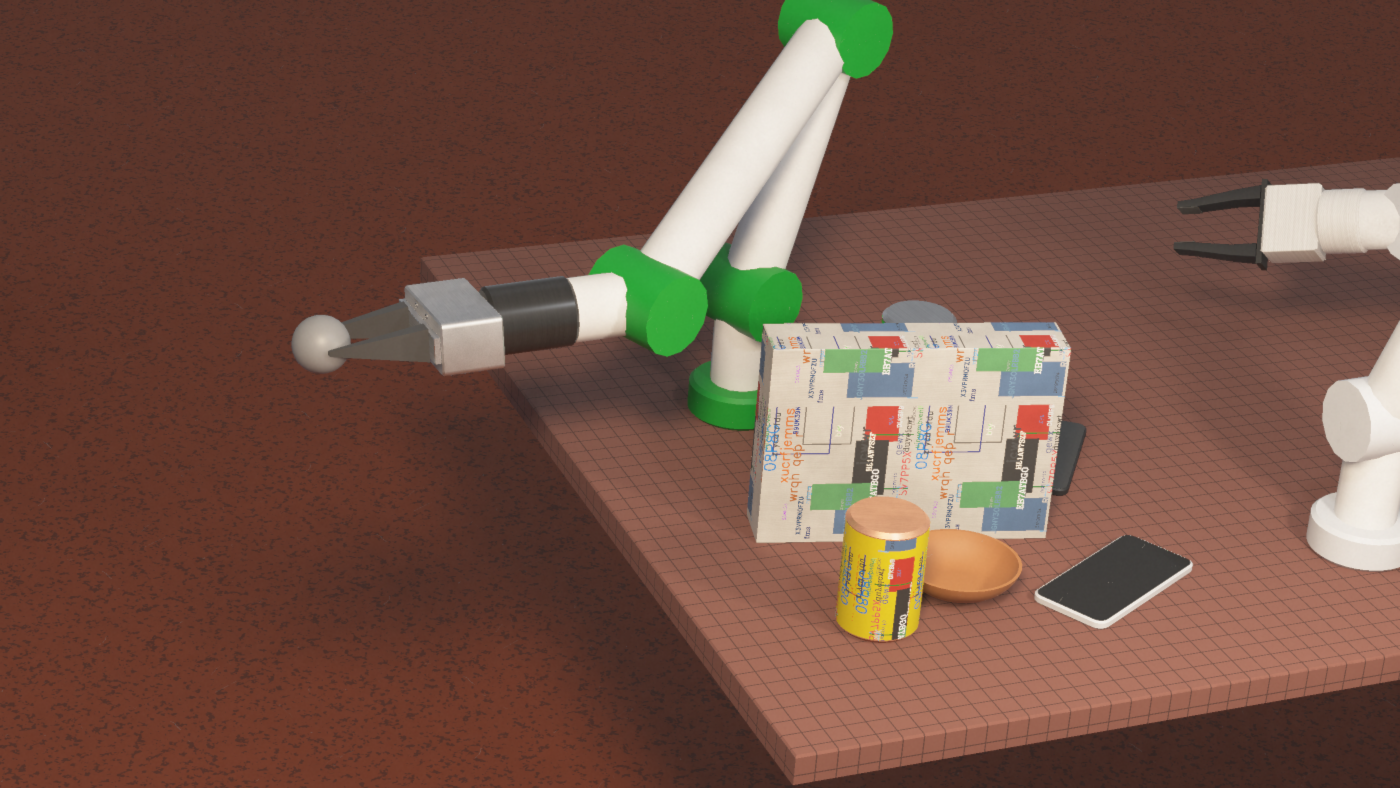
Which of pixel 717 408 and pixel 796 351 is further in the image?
pixel 717 408

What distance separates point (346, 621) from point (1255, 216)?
52.45 inches

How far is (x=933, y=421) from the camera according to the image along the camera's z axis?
2.88 metres

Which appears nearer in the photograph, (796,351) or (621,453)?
(796,351)

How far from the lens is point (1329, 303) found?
3474 mm

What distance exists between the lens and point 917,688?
8.869 feet

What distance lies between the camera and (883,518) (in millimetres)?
2739

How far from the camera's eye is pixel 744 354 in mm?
3087

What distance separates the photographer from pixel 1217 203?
318.1cm

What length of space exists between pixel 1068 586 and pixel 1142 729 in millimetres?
1285

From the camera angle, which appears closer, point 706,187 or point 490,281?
point 706,187

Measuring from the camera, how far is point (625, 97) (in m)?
5.95

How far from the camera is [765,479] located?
2879 mm

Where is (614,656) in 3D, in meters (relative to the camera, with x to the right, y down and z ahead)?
(-0.113, 0.346, 4.167)

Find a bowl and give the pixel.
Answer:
(968,566)

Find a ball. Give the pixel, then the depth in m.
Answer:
[319,343], 2.680 m

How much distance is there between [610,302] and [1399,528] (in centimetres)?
78.2

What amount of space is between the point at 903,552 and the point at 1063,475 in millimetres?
378

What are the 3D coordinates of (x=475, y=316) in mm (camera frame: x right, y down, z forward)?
(-191, -66, 2688)
